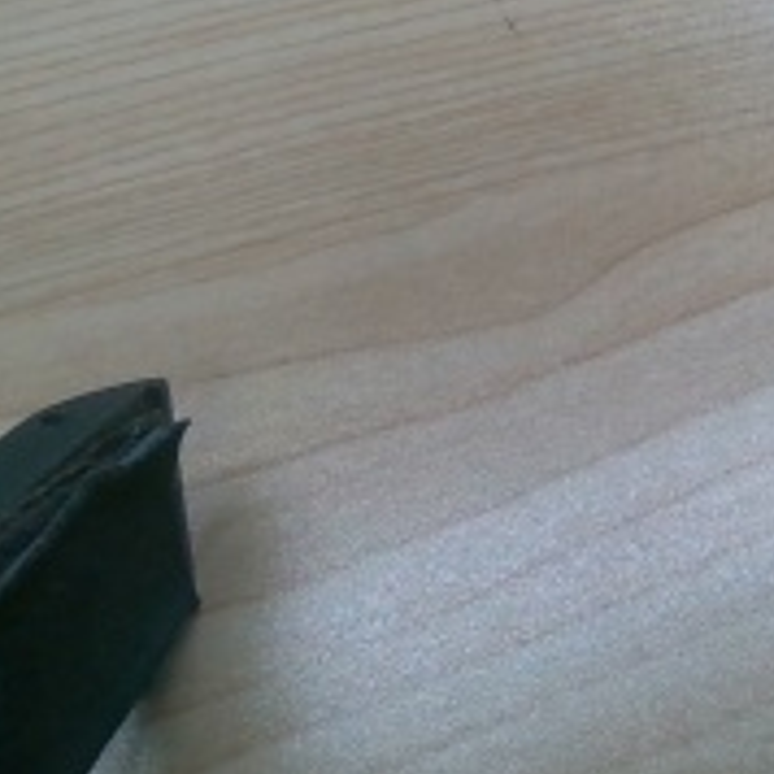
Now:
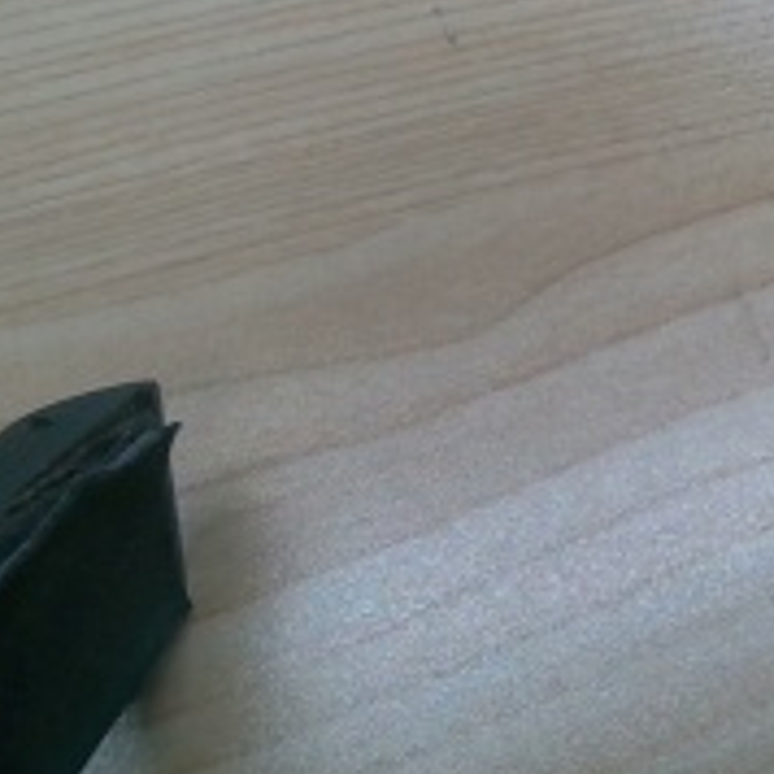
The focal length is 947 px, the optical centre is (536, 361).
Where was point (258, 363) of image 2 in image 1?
[333, 340]
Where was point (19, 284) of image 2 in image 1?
[94, 265]
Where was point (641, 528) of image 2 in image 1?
[716, 499]
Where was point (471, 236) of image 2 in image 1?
[538, 217]
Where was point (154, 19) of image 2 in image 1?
[217, 6]
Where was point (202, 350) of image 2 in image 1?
[277, 328]
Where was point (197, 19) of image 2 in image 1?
[260, 6]
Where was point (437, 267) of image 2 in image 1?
[505, 247]
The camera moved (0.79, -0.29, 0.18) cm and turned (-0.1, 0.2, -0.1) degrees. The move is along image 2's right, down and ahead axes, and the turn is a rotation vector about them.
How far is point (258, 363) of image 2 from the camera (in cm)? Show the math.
Match in image 1: (333, 340)
Lens distortion: small
Corrected for the turn = (333, 340) rotated by (0.1, -0.2, 0.1) degrees = (330, 338)
Parallax in x = 330 − 258 = 72 px
Pixels from centre = 330 − 536 = -206 px
Depth = (focal length × move right − pixels from centre × move ahead) / parallax = (947 × 0.79 − (-206) × 0.18) / 72 = (748.13 − (-37.08)) / 72 = 785.21 / 72 = 10.9 cm
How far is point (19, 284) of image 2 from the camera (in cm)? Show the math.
Match in image 1: (94, 265)
Lens distortion: small
Corrected for the turn = (94, 265) rotated by (0.1, -0.2, 0.1) degrees = (90, 262)
Parallax in x = 90 − 19 = 71 px
Pixels from centre = 90 − 536 = -446 px
Depth = (focal length × move right − pixels from centre × move ahead) / parallax = (947 × 0.79 − (-446) × 0.18) / 71 = (748.13 − (-80.28)) / 71 = 828.41 / 71 = 11.7 cm
